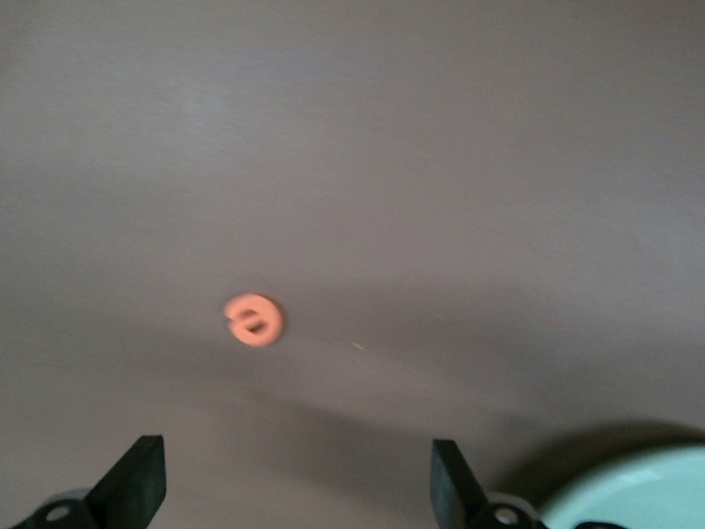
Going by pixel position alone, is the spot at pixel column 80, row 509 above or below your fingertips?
below
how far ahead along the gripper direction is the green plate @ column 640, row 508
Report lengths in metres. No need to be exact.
0.05
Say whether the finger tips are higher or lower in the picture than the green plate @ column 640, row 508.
higher
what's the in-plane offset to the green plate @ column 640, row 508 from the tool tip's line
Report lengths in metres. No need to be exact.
0.17 right; 0.06 down
